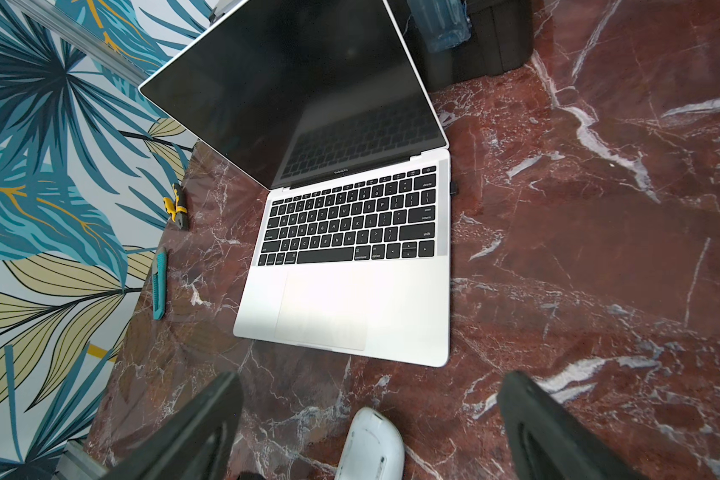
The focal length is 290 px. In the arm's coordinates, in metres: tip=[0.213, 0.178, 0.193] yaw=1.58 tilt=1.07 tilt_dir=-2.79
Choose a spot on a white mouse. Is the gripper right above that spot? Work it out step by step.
White mouse: pixel (372, 448)
Spot straight below the gripper: (488, 390)
Error right in the picture ≈ -0.093 m
Error up in the picture ≈ -0.040 m
Picture right, in the arm's axes = (cos(yaw), sin(yaw)) = (cos(1.58), sin(1.58)) = (-0.009, 1.000)
Picture up, in the arm's axes = (-sin(yaw), cos(yaw)) = (-1.000, -0.009)
Move = error right × picture right + error up × picture up = -0.093 × (-0.009, 1.000) + (-0.040) × (-1.000, -0.009) = (0.041, -0.093) m
New position = tip + move = (0.213, 0.178) + (0.041, -0.093) = (0.254, 0.085) m
Length of the move = √(0.041² + (-0.093)²) = 0.102 m
Lined up (within 0.02 m)? 0.102 ≥ 0.02, so no
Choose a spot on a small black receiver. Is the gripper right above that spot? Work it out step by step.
Small black receiver: pixel (453, 188)
Spot straight below the gripper: (488, 390)
Error right in the picture ≈ 0.000 m
Error up in the picture ≈ 0.178 m
Picture right, in the arm's axes = (cos(yaw), sin(yaw)) = (cos(1.58), sin(1.58)) = (-0.009, 1.000)
Picture up, in the arm's axes = (-sin(yaw), cos(yaw)) = (-1.000, -0.009)
Move = error right × picture right + error up × picture up = 0.000 × (-0.009, 1.000) + 0.178 × (-1.000, -0.009) = (-0.178, -0.002) m
New position = tip + move = (0.213, 0.178) + (-0.178, -0.002) = (0.035, 0.176) m
Length of the move = √((-0.178)² + (-0.002)²) = 0.178 m
Lined up (within 0.02 m)? 0.178 ≥ 0.02, so no
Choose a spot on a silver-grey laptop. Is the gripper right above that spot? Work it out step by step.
Silver-grey laptop: pixel (344, 307)
Spot straight below the gripper: (488, 390)
Error right in the picture ≈ -0.138 m
Error up in the picture ≈ 0.075 m
Picture right, in the arm's axes = (cos(yaw), sin(yaw)) = (cos(1.58), sin(1.58)) = (-0.009, 1.000)
Picture up, in the arm's axes = (-sin(yaw), cos(yaw)) = (-1.000, -0.009)
Move = error right × picture right + error up × picture up = -0.138 × (-0.009, 1.000) + 0.075 × (-1.000, -0.009) = (-0.074, -0.139) m
New position = tip + move = (0.213, 0.178) + (-0.074, -0.139) = (0.139, 0.039) m
Length of the move = √((-0.074)² + (-0.139)²) = 0.157 m
Lined up (within 0.02 m)? 0.157 ≥ 0.02, so no
